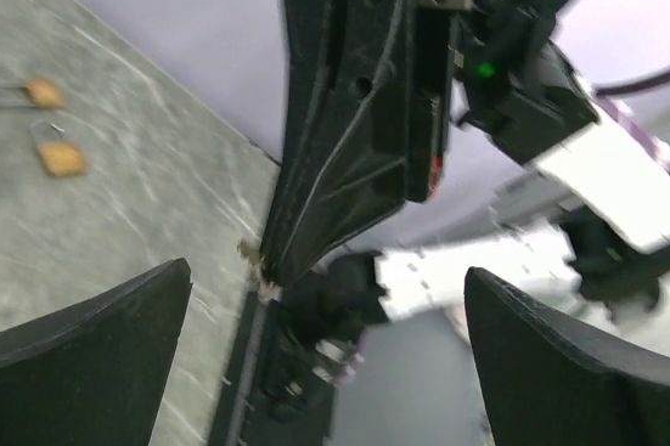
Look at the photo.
Query: Along the line the hand is pointing, how far ahead of the fingertips does the small brass padlock located at 61,157 lie? [meters] Leave out the unit.
Result: 0.248
Query: I need to line up with the small brass padlock located at 61,157. How far sideways? [meters] Leave out the unit. Use signs: + is right.
Result: -0.269
